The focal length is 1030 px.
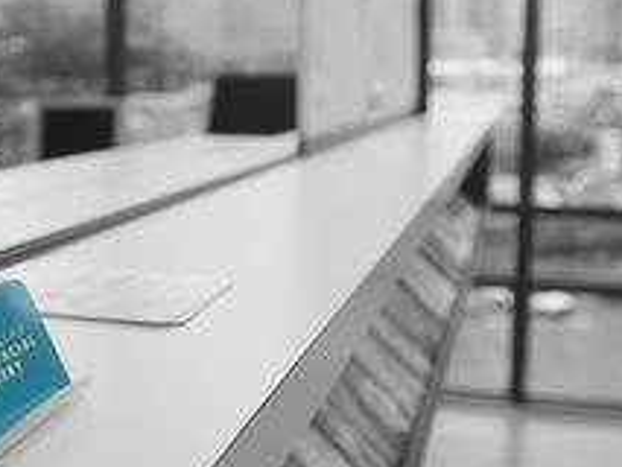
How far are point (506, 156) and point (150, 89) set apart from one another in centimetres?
159

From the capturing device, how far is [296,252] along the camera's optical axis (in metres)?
1.15

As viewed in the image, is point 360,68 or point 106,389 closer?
point 106,389

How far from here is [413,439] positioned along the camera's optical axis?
175 cm

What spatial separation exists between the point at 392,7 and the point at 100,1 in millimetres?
1780

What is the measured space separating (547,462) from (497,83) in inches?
62.4

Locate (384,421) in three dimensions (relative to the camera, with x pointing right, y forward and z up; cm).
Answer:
(12, 173, -32)

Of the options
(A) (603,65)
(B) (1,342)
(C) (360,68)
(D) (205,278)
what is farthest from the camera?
(A) (603,65)

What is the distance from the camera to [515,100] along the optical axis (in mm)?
4219

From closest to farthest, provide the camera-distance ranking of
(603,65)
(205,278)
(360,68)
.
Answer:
(205,278) < (360,68) < (603,65)

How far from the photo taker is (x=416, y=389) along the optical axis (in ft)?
6.41

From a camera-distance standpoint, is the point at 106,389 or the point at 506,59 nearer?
the point at 106,389

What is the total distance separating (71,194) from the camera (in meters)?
1.59

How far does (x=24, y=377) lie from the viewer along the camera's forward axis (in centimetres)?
59

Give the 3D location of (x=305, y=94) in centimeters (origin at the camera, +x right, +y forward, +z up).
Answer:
(-1, 219, 29)

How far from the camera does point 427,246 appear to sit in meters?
2.64

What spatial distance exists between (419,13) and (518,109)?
0.60 metres

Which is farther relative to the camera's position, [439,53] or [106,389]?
[439,53]

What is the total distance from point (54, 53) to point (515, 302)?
2.33m

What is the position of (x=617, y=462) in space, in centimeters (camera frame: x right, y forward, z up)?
(107, 356, -80)

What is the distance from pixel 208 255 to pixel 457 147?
1.47 m

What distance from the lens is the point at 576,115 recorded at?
13.8 feet

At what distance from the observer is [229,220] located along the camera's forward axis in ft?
4.50
